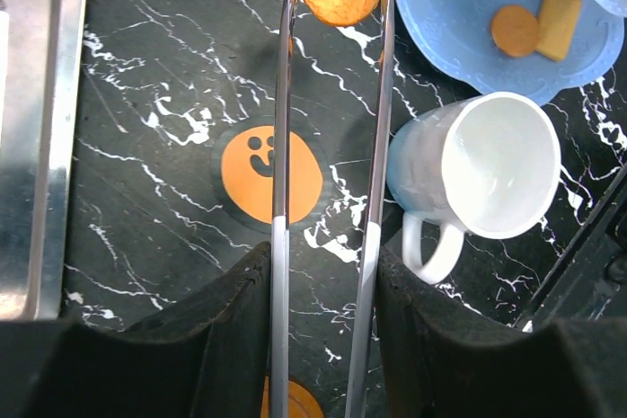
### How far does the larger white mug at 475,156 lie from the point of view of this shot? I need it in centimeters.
29.7 cm

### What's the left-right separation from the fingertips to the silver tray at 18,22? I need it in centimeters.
left by 18.2 cm

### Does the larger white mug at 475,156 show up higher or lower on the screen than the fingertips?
higher

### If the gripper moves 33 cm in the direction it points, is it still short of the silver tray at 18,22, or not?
no

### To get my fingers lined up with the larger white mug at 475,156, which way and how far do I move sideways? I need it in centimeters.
right by 11.4 cm

